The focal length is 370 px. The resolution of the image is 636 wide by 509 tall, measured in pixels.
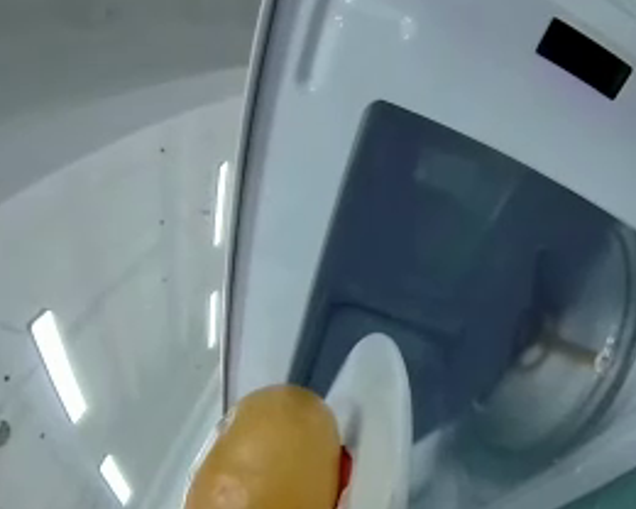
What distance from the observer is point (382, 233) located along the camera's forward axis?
0.41 meters

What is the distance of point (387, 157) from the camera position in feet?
1.19

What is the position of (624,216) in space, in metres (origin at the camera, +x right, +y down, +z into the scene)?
(0.088, -0.016, 0.089)

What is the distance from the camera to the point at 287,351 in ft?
0.54

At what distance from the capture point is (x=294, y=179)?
0.386 feet

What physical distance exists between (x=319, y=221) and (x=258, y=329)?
62 mm

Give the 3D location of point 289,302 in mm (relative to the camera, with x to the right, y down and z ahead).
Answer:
(-11, 18, 146)

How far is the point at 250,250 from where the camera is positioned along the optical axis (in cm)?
13.8

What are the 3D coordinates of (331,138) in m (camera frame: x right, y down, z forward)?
(0.003, -0.033, 0.107)

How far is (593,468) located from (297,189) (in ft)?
0.71

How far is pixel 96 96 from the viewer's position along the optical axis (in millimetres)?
1568

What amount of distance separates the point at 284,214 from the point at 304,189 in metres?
0.01

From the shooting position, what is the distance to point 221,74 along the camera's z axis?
252.4 centimetres

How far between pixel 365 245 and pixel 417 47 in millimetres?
337

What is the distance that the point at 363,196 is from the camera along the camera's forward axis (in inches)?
15.31

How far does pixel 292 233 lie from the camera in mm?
129

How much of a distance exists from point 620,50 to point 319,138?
78 millimetres
